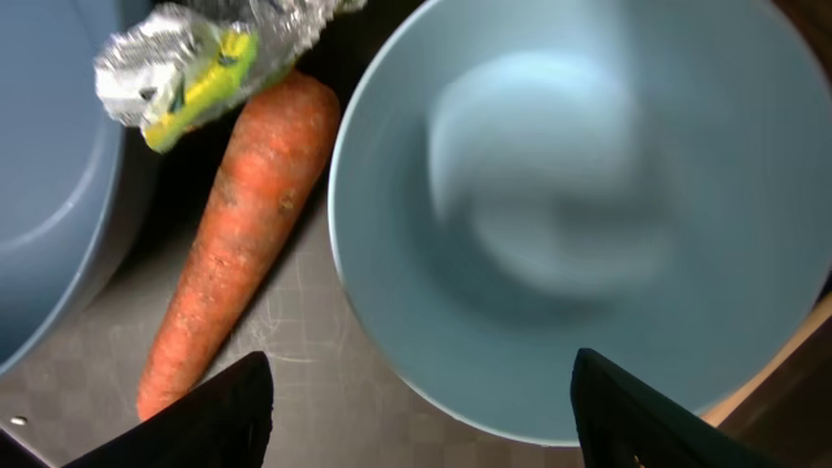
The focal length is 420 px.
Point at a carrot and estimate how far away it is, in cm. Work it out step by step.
Pixel: (278, 150)
Endpoints: (197, 237), (270, 265)
Size in pixels = √((270 − 197)² + (265 − 237)²) = 78 px
Real size ≈ 2.3 cm
Distance from the camera = focal length × real size / size in pixels = 420 × 2.3 / 78 = 12.4 cm
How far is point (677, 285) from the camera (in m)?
0.127
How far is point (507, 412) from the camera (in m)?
0.112
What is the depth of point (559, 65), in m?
0.136
